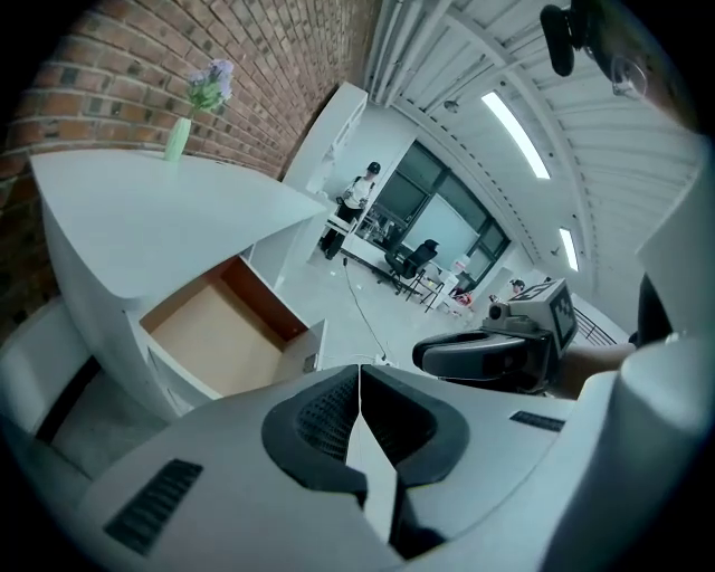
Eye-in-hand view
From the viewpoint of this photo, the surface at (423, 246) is 3.046 metres away.
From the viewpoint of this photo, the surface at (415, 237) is 3.526 metres away.
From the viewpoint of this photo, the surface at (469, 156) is 2.452 metres away.
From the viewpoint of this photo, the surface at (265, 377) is 0.364 metres away.
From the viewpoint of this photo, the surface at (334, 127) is 1.285 metres away.
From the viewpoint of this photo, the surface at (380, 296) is 2.548 metres away.
